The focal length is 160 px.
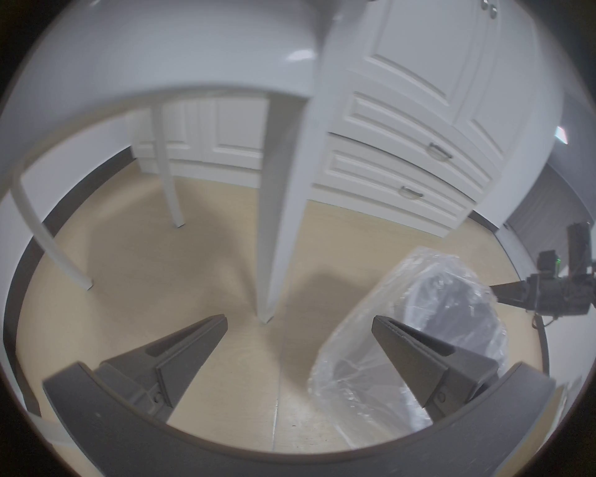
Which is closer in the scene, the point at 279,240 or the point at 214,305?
the point at 279,240

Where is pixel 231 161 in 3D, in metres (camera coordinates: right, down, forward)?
(-0.239, -0.282, 0.518)

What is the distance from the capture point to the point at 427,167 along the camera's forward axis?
0.433 m

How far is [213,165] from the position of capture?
21.00 inches

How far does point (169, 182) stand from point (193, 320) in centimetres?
31.9

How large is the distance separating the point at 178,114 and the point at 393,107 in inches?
26.59

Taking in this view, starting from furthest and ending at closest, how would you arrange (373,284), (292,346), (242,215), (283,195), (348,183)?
(348,183) > (242,215) > (373,284) > (292,346) > (283,195)

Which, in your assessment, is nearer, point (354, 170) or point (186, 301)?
point (186, 301)

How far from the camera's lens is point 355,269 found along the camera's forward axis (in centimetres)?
44.8

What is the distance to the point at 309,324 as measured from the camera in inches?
12.58

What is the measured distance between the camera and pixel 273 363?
0.834 ft

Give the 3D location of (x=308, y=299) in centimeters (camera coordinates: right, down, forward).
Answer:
(2.5, 13.9, 35.9)

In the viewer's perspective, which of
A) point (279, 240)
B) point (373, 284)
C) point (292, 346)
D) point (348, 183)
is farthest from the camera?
point (348, 183)

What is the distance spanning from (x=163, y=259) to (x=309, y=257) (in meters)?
0.393

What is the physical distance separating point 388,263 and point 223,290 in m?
0.491

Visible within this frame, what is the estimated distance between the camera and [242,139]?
18.04 inches

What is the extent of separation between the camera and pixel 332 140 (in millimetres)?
441

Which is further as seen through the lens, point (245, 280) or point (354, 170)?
point (354, 170)

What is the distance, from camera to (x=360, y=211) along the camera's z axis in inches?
25.44

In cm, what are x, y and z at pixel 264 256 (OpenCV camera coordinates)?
(-2.9, 1.5, 13.6)

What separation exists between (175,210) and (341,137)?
0.524 meters

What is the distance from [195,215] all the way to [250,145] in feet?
0.942

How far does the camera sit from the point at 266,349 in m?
0.269
